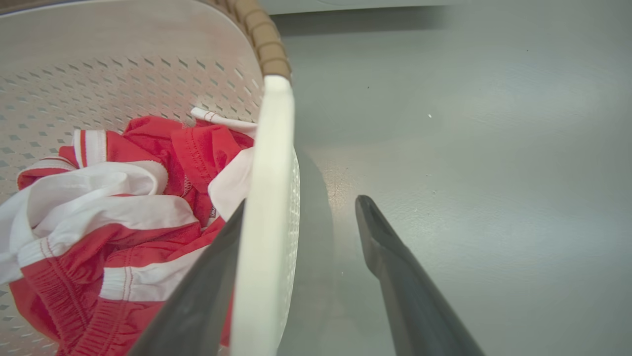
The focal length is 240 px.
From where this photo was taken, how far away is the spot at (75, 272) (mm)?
approx. 139 mm
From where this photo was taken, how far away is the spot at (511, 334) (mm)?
approx. 164 mm
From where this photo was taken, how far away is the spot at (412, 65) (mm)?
approx. 210 mm
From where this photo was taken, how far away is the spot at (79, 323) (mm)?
approx. 145 mm
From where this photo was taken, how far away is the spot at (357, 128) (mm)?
approx. 209 mm
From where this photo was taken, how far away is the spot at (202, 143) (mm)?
approx. 167 mm
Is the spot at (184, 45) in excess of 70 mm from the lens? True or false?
true
